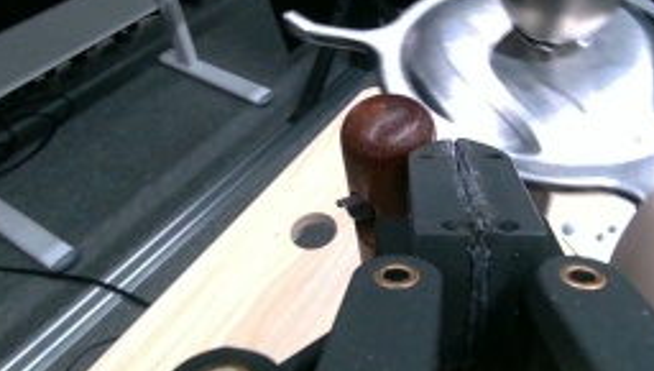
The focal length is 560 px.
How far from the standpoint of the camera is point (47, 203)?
1.679 metres

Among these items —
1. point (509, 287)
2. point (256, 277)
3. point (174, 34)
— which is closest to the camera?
point (509, 287)

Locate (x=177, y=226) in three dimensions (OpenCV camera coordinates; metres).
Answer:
(-0.389, 0.106, 1.556)

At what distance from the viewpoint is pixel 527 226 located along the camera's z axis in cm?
7.9

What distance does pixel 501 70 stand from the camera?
0.441 feet

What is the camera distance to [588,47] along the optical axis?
0.430 feet

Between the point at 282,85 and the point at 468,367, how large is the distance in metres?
1.886

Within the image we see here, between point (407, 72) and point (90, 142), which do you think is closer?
point (407, 72)

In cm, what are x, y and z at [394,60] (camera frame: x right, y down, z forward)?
(1.8, -3.3, 14.5)

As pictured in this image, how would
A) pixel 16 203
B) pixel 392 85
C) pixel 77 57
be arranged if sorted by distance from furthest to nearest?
1. pixel 77 57
2. pixel 16 203
3. pixel 392 85

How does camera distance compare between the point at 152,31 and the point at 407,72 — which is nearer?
the point at 407,72

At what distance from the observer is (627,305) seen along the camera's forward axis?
6.3cm

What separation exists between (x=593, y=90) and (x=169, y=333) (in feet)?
1.652

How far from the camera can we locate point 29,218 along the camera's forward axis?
1644mm

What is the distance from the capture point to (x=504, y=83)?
132mm

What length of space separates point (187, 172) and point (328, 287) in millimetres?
1201

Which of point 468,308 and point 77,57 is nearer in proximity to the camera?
point 468,308

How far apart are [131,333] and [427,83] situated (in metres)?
0.498

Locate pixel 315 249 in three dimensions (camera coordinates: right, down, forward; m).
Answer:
(-0.010, 0.066, 0.597)

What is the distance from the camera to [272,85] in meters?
1.932

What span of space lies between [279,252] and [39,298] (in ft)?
3.557

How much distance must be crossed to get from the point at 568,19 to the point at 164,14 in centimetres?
192.3

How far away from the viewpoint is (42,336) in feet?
4.554
